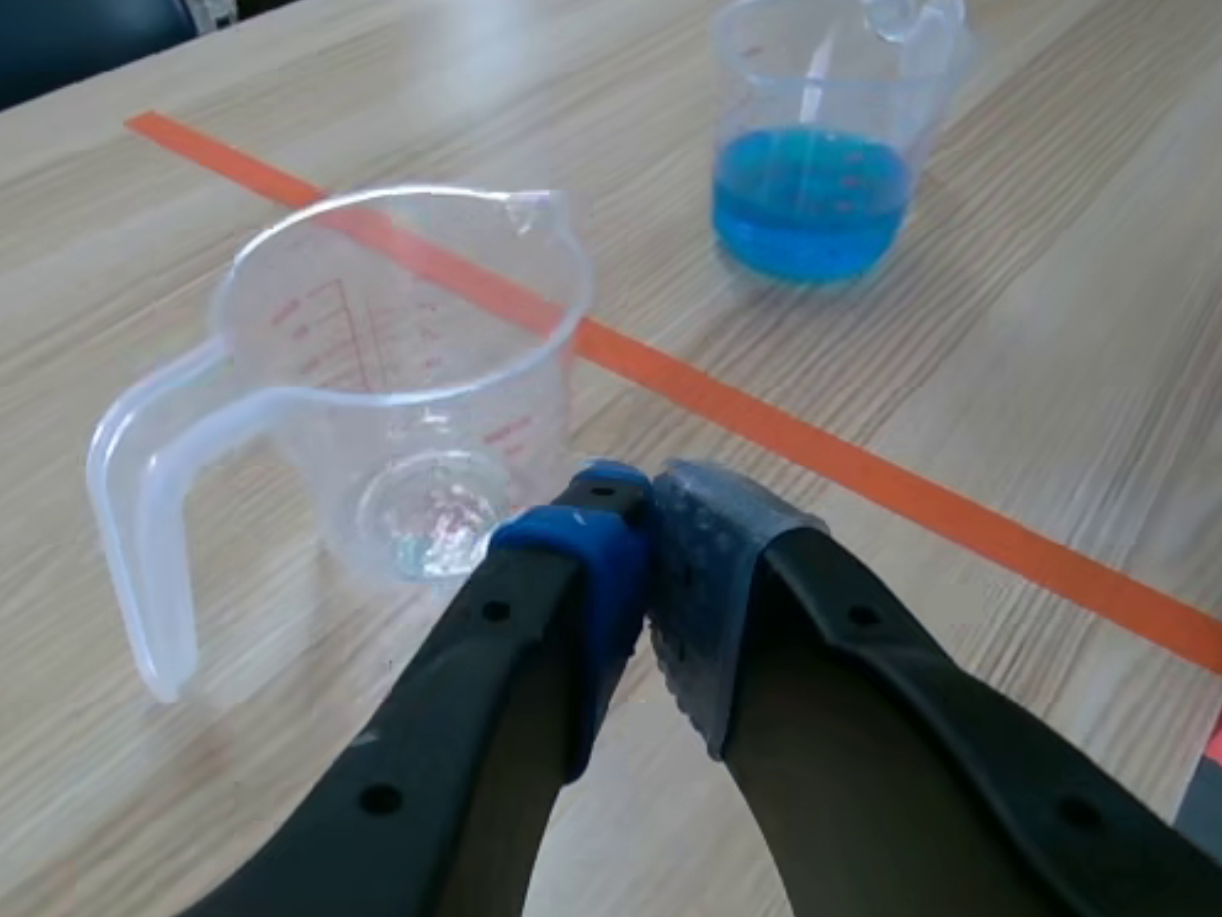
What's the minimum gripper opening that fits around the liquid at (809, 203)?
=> 2.8 inches
